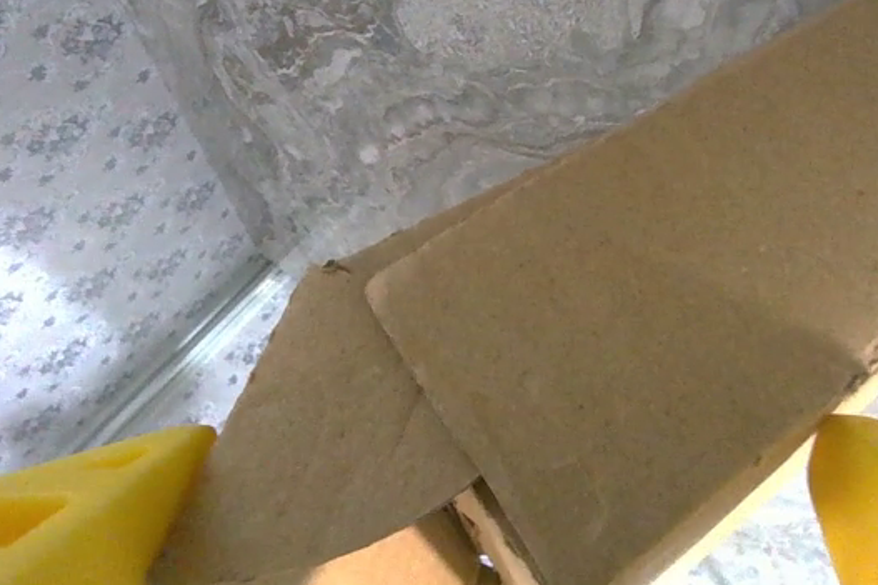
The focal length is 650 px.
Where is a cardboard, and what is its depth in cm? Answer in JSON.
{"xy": [630, 335], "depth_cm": 8.6}
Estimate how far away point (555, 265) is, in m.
0.093
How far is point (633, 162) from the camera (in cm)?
10.2
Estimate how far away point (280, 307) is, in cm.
86.7
